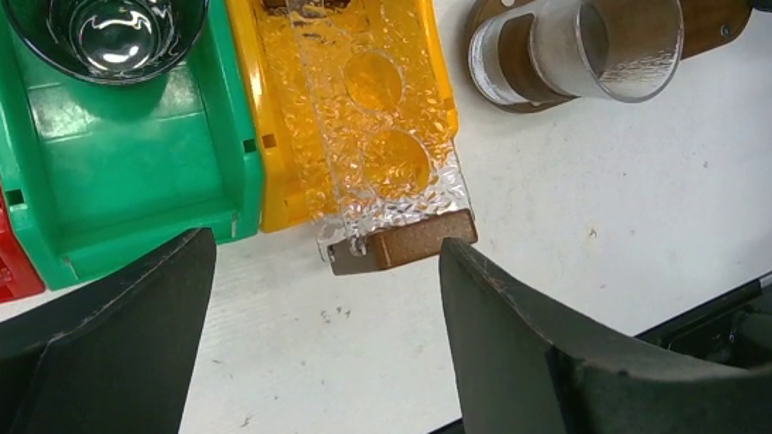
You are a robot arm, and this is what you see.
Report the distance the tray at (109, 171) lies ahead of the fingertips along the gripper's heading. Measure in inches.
5.3

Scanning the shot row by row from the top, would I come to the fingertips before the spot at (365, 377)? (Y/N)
Y

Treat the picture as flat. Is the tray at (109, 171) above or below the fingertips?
above

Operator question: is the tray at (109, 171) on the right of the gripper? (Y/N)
N

